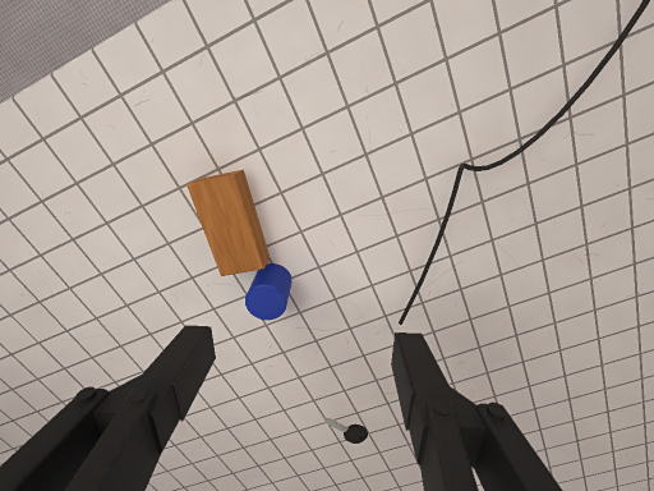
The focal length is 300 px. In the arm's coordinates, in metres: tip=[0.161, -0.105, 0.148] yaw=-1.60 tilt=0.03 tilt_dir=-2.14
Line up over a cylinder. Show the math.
Cylinder: pixel (268, 292)
Spot straight below the gripper: (315, 234)
Gap right in the image ~ -0.032 m
Gap up in the image ~ -0.031 m
Image right, in the arm's axes = (cos(yaw), sin(yaw)) = (cos(-1.60), sin(-1.60)) = (-0.029, -1.000)
Image up, in the arm's axes = (-sin(yaw), cos(yaw)) = (1.000, -0.029)
Move = gap right * image right + gap up * image up = -0.032 * (-0.029, -1.000) + (-0.031) * (1.000, -0.029) = (-0.030, 0.033) m
New position = tip + move = (0.161, -0.105) + (-0.030, 0.033) = (0.131, -0.072) m
Length of the move = sqrt((-0.030)**2 + 0.033**2) = 0.045 m
Lined up to begin with (within 0.02 m)? 0.045 >= 0.02, so no
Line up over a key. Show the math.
Key: pixel (350, 431)
Spot straight below the gripper: (315, 234)
Gap right in the image ~ 0.037 m
Gap up in the image ~ -0.219 m
Image right, in the arm's axes = (cos(yaw), sin(yaw)) = (cos(-1.60), sin(-1.60)) = (-0.029, -1.000)
Image up, in the arm's axes = (-sin(yaw), cos(yaw)) = (1.000, -0.029)
Move = gap right * image right + gap up * image up = 0.037 * (-0.029, -1.000) + (-0.219) * (1.000, -0.029) = (-0.220, -0.031) m
New position = tip + move = (0.161, -0.105) + (-0.220, -0.031) = (-0.059, -0.136) m
Length of the move = sqrt((-0.220)**2 + (-0.031)**2) = 0.222 m
Lined up to begin with (within 0.02 m)? 0.222 >= 0.02, so no
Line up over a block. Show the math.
Block: pixel (230, 221)
Spot straight below the gripper: (315, 234)
Gap right in the image ~ -0.058 m
Gap up in the image ~ 0.017 m
Image right, in the arm's axes = (cos(yaw), sin(yaw)) = (cos(-1.60), sin(-1.60)) = (-0.029, -1.000)
Image up, in the arm's axes = (-sin(yaw), cos(yaw)) = (1.000, -0.029)
Move = gap right * image right + gap up * image up = -0.058 * (-0.029, -1.000) + 0.017 * (1.000, -0.029) = (0.019, 0.058) m
New position = tip + move = (0.161, -0.105) + (0.019, 0.058) = (0.180, -0.047) m
Length of the move = sqrt(0.019**2 + 0.058**2) = 0.061 m
Lined up to begin with (within 0.02 m)? 0.061 >= 0.02, so no
